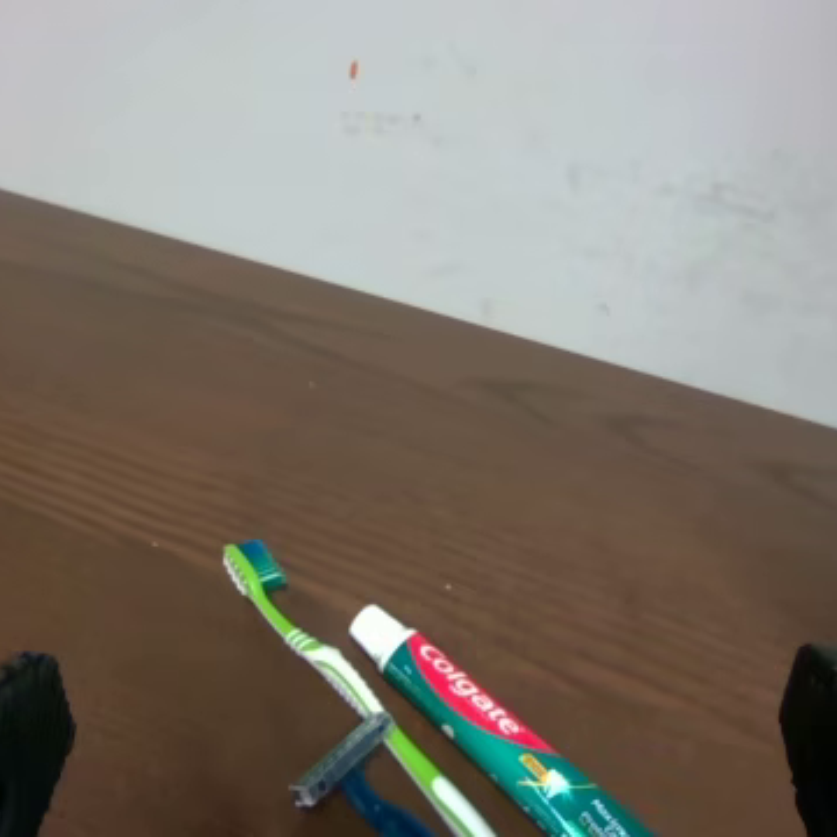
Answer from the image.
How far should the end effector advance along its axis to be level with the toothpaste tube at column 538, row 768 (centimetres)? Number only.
11.3
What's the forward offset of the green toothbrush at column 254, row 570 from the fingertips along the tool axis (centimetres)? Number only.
19.4
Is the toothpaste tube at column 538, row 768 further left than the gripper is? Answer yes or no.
No.
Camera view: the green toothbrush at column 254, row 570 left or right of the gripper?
left
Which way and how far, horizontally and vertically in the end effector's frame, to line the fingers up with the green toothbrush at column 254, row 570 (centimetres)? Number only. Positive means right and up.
[-6.6, -13.0]
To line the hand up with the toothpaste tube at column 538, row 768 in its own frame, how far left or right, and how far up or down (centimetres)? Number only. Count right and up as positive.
[4.6, -15.4]
